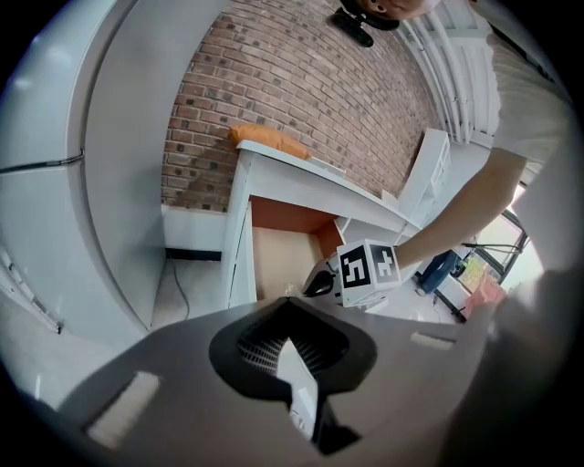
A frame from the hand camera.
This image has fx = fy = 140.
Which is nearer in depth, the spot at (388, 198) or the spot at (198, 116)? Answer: spot at (198, 116)
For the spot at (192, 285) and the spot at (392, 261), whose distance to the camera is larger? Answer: spot at (192, 285)
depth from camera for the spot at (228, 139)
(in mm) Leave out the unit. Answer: 593
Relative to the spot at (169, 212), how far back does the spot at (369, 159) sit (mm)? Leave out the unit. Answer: 410
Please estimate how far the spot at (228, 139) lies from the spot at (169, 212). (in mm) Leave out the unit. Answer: 512
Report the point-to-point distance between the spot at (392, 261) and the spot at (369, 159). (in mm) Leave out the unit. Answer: 1215
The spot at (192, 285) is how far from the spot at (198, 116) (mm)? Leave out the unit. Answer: 909
